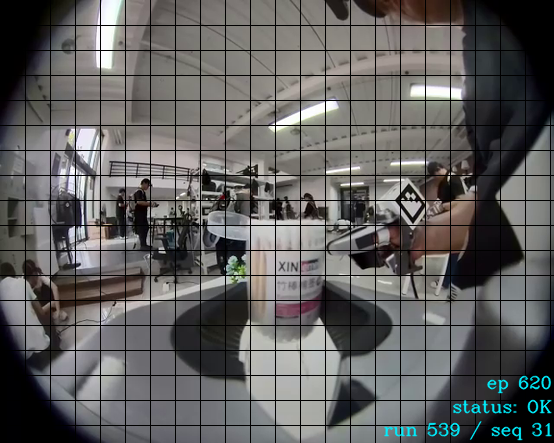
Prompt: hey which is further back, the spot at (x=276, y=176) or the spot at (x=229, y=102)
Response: spot at (x=276, y=176)

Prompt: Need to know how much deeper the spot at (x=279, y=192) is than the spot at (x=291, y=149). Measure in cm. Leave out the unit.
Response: 236

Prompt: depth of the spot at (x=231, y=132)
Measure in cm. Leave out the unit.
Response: 229

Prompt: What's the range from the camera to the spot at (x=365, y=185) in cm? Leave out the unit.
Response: 516

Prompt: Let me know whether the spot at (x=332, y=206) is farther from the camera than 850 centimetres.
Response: no

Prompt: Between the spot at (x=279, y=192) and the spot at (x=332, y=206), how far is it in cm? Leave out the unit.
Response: 247

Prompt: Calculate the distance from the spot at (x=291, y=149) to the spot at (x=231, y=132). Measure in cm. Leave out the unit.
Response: 185

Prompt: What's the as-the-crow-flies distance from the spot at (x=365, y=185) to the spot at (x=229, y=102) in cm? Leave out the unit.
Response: 594

